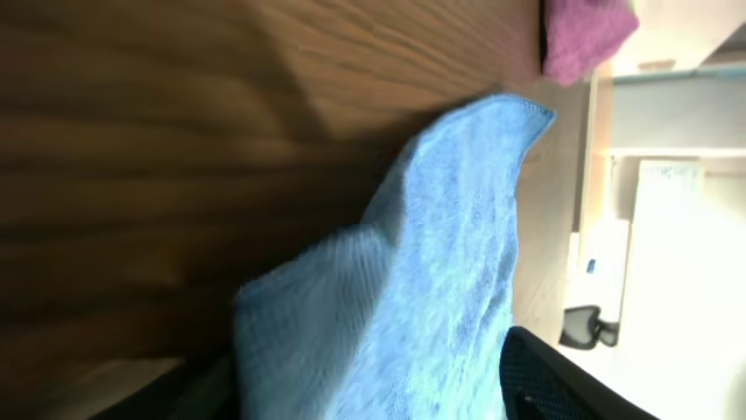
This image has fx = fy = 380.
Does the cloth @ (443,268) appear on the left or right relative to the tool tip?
right

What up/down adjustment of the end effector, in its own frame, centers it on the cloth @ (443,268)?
4.0 centimeters down

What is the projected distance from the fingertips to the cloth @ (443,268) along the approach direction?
about 9.1 centimeters

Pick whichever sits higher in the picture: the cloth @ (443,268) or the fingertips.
the cloth @ (443,268)

